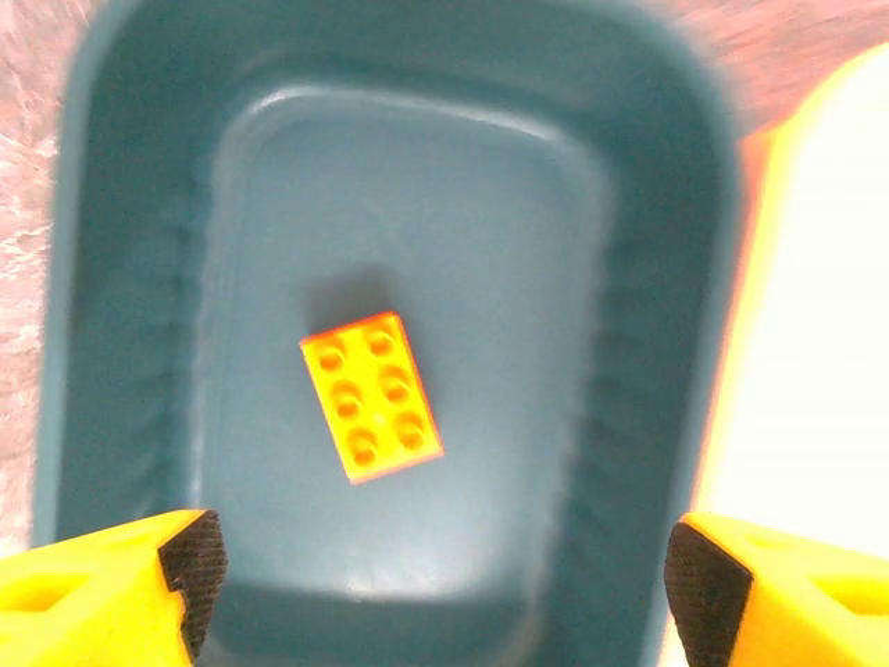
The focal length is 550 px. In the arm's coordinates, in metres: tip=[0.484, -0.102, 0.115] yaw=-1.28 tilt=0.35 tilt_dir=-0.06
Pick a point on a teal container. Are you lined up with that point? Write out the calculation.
Teal container: at (127, 278)
Going straight down, the gripper lands at: (414, 412)
Error right in the picture ≈ -0.077 m
Error up in the picture ≈ 0.045 m
Picture right, in the arm's axes = (cos(yaw), sin(yaw)) = (cos(-1.28), sin(-1.28)) = (0.287, -0.958)
Picture up, in the arm's axes = (-sin(yaw), cos(yaw)) = (0.958, 0.287)
Move = error right × picture right + error up × picture up = -0.077 × (0.287, -0.958) + 0.045 × (0.958, 0.287) = (0.021, 0.087) m
Target = tip + move = (0.484, -0.102) + (0.021, 0.087) = (0.505, -0.015) m
Length of the move = √(0.021² + 0.087²) = 0.089 m
Lined up (within 0.02 m)? 0.089 ≥ 0.02, so no
